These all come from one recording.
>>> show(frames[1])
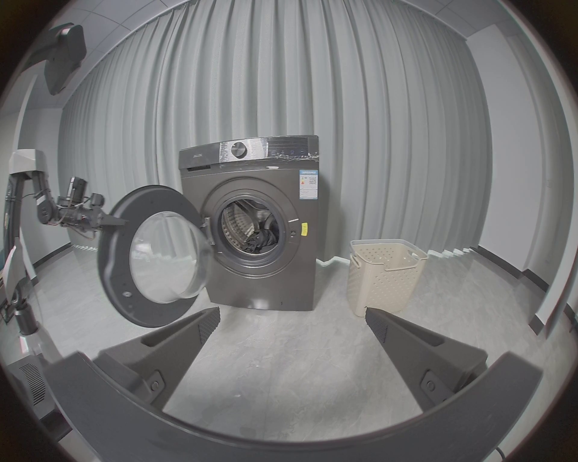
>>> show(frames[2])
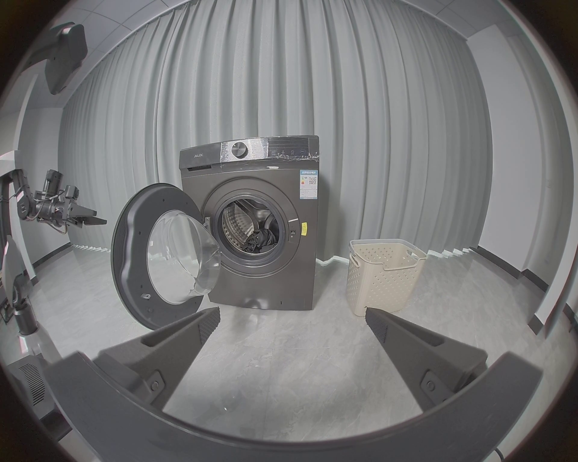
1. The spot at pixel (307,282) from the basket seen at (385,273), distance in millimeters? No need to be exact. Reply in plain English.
Roughly 361mm in a straight line.
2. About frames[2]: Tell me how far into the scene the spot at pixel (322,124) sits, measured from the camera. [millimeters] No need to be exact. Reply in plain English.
It's 952mm away.
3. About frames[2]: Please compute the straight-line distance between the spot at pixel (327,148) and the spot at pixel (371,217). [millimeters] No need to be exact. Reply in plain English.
I'd say 634mm.
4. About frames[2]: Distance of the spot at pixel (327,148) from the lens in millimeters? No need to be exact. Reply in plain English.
Around 1001mm.
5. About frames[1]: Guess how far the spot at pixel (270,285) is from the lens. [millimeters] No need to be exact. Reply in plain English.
The spot at pixel (270,285) sits about 733mm away.
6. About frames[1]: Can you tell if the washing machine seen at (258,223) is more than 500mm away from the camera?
Yes.
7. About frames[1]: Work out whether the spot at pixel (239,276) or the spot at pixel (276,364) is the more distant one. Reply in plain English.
The spot at pixel (239,276), by depth.
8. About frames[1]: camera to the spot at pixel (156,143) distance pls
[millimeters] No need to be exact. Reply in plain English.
948mm from the camera.
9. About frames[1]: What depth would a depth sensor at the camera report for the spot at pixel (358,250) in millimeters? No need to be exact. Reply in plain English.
Somewhere near 844mm.
